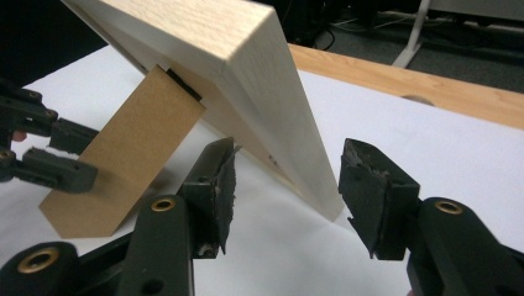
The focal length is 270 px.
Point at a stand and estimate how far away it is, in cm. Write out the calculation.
Position in the image: (124, 154)
Edge pixels: (94, 138), (150, 184)
Apparent size = √((150 - 94)² + (184 - 138)²) = 72 px
Actual size ≈ 5.2 cm
Depth = focal length × actual size / apparent size = 270 × 5.2 / 72 = 19.5 cm
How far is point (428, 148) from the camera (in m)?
0.28
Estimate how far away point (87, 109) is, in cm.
38.6
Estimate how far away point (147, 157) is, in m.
0.20
